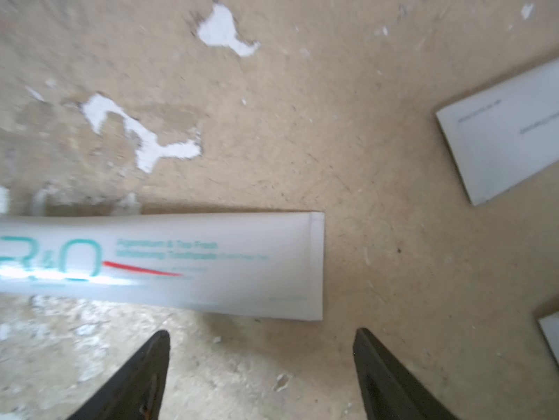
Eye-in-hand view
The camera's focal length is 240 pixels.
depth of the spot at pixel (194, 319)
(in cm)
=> Maybe 11.5 centimetres.
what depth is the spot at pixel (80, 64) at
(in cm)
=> Its depth is about 11.1 centimetres.
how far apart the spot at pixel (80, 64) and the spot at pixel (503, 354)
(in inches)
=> 10.2 inches
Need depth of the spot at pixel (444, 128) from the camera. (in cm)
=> Approximately 12.7 centimetres.
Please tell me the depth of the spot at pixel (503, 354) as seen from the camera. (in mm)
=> Its depth is about 132 millimetres.
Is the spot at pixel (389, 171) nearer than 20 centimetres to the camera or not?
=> Yes.
